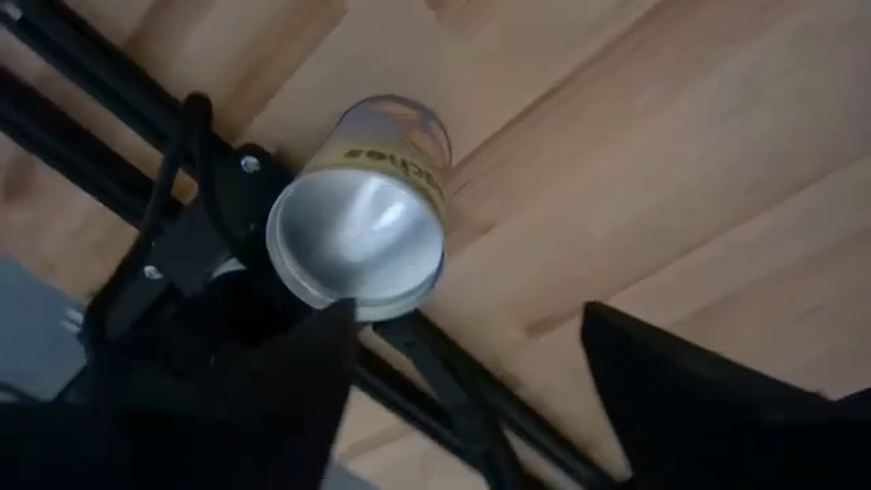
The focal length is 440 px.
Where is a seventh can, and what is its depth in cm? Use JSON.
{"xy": [357, 244], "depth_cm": 16.5}
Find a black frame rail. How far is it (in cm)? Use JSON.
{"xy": [112, 178], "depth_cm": 24.6}
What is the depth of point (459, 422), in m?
0.300
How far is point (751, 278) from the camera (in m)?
0.281
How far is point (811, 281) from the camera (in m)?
0.280
